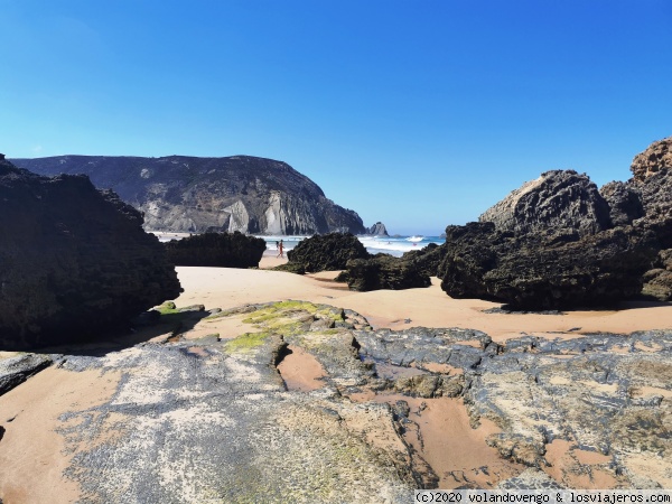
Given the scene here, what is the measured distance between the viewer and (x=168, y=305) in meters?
9.43

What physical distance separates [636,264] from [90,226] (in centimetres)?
1023

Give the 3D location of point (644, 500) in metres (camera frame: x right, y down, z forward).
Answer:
(1.89, 1.52, 2.50)

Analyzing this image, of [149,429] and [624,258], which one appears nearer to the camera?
[149,429]

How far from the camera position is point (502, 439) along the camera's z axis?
10.6ft

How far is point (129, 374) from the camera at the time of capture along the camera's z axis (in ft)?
15.2

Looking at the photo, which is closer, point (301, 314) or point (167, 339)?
point (167, 339)

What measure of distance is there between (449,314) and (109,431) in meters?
6.00

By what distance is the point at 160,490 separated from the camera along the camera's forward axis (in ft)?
8.82

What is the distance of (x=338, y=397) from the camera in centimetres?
394

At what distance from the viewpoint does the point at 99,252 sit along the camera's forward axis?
7133mm

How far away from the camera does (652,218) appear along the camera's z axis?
13.2m

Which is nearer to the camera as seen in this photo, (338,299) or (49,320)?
(49,320)

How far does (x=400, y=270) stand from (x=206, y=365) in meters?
8.90

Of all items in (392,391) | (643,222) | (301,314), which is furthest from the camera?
(643,222)

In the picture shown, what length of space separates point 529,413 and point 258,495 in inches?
91.7

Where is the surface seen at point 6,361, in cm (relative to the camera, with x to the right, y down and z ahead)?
(-402, 133, 498)

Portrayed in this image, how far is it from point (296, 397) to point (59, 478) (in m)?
1.89

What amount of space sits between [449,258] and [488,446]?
8390mm

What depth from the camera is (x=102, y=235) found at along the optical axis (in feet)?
24.3

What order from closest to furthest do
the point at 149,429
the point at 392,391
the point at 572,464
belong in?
1. the point at 572,464
2. the point at 149,429
3. the point at 392,391

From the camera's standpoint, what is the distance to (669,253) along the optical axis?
10.7 meters

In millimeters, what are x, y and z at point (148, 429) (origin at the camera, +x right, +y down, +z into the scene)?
(-1562, 1478, 3400)
